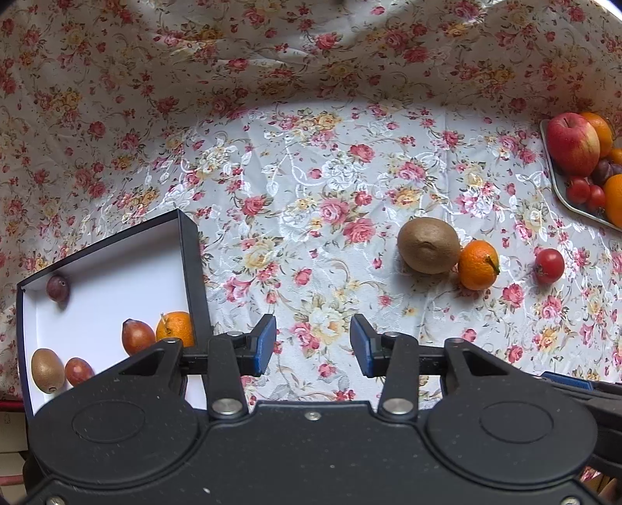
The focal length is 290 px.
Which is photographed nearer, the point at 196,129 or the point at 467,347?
the point at 467,347

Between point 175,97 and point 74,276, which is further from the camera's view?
point 175,97

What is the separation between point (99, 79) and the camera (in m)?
0.25

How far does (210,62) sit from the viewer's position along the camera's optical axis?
275 mm

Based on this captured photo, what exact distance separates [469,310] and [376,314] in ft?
0.28

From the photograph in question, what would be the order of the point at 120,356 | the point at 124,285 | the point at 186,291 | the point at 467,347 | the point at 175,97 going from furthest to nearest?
the point at 175,97 > the point at 124,285 > the point at 120,356 > the point at 186,291 > the point at 467,347

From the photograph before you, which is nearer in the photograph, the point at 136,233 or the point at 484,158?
the point at 136,233

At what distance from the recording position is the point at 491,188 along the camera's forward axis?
258 mm

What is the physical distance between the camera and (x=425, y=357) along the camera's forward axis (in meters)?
0.09

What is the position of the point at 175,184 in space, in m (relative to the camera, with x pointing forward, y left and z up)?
(0.307, 0.162, 0.081)

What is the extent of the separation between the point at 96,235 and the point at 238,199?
207 millimetres

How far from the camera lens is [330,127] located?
303mm

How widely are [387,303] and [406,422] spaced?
0.18m

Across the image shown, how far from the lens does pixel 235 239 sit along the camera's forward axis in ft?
0.89

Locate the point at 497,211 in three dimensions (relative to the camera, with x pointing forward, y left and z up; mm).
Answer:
(250, -186, 42)

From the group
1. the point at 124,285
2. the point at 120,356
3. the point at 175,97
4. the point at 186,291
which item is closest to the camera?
the point at 186,291

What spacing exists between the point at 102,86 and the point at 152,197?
18.1cm

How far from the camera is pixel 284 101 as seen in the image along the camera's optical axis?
328 mm

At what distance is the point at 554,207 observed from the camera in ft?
0.80

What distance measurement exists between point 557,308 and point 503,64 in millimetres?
279

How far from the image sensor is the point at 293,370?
226 mm

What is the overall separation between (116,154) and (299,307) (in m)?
0.33

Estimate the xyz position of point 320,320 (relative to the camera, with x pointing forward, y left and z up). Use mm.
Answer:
(238, -5, -56)
